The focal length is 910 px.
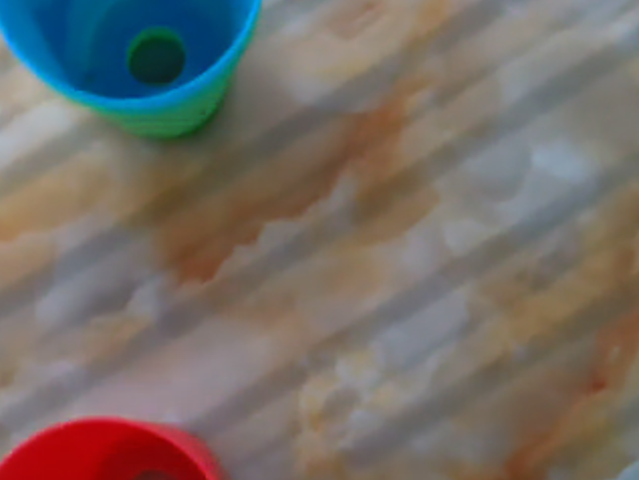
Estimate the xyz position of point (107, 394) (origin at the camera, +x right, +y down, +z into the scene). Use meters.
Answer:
(-0.080, 0.058, 0.336)

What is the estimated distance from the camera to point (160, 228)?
342 millimetres

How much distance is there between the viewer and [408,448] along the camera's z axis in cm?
34.4

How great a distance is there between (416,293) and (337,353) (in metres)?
0.038

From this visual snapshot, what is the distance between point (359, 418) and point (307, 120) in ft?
0.377

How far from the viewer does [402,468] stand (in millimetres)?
344

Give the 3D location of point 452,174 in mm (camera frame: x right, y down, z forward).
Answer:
(50, -25, 353)

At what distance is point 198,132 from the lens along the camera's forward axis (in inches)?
13.62

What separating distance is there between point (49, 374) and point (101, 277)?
41mm

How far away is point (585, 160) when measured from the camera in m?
0.358

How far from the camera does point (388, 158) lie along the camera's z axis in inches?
13.84

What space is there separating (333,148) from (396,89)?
0.033 meters

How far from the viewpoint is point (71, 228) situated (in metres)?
0.339

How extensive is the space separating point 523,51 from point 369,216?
8.6cm

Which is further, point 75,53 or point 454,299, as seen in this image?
point 454,299

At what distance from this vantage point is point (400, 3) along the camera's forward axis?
0.356m

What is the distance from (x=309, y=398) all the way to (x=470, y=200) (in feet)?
0.318

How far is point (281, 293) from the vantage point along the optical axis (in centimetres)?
34.4

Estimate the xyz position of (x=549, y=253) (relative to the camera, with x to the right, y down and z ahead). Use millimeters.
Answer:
(87, 5, 354)
